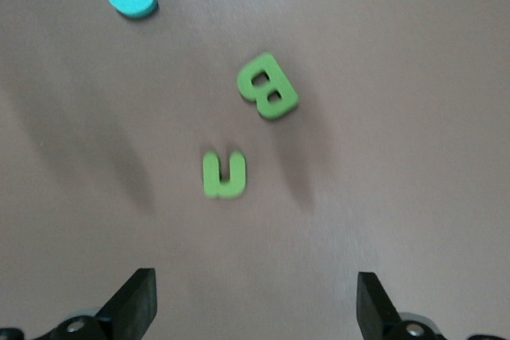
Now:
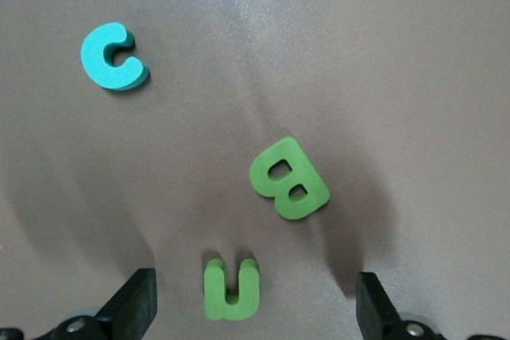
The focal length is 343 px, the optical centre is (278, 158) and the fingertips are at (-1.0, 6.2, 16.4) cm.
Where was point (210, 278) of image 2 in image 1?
[207, 163]
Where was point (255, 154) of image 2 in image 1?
[241, 68]
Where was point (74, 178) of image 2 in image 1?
[98, 88]
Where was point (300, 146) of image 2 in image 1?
[276, 60]
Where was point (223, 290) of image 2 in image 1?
[217, 174]
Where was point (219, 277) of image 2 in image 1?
[214, 164]
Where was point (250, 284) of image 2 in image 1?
[238, 170]
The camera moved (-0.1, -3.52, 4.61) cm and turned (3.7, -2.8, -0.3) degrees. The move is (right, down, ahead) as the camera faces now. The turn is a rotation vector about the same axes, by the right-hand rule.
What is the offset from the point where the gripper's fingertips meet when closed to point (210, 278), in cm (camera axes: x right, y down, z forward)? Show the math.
Same point in image 1: (207, 163)
Lens distortion: small
With the camera's turn undone = (207, 163) rotated by (-3.7, 2.8, 0.3) degrees = (224, 185)
Shift in y = 185 − 278 = -93 px
Pixels from centre = 185 − 158 = 27 px
Depth = (focal length × move down − pixels from centre × move ahead) / shift = (343 × (-3.52) − 27 × 4.61) / (-93) = (-1207.36 − 124.47) / (-93) = -1331.83 / (-93) = 14.3 cm
Right of the camera = (x − centre x) × depth / focal length = (210 − 278) × 14.3 / 343 = -2.8 cm
Down from the camera = (y − centre y) × depth / focal length = (278 − 158) × 14.3 / 343 = 5.0 cm
Offset = (right, down, depth) − fingertips = (-2.8, 5.0, 14.3) − (-1.0, 6.2, 16.4) = (-1.8, -1.2, -2.1) cm
Would the fingertips close on that exact spot? maybe
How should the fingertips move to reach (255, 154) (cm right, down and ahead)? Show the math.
Same point in image 1: (241, 68)
Lens distortion: small
With the camera's turn undone = (241, 68) rotated by (-3.7, 2.8, 0.3) degrees = (259, 91)
Shift in y = 91 − 154 = -63 px
Pixels from centre = 91 − 158 = -67 px
Depth = (focal length × move down − pixels from centre × move ahead) / shift = (343 × (-3.52) − (-67) × 4.61) / (-63) = (-1207.36 − (-308.87)) / (-63) = -898.49 / (-63) = 14.3 cm
Right of the camera = (x − centre x) × depth / focal length = (255 − 278) × 14.3 / 343 = -1.0 cm
Down from the camera = (y − centre y) × depth / focal length = (154 − 158) × 14.3 / 343 = -0.2 cm
Offset = (right, down, depth) − fingertips = (-1.0, -0.2, 14.3) − (-1.0, 6.2, 16.4) = (0.0, -6.4, -2.1) cm
Would the fingertips close on that exact spot? no
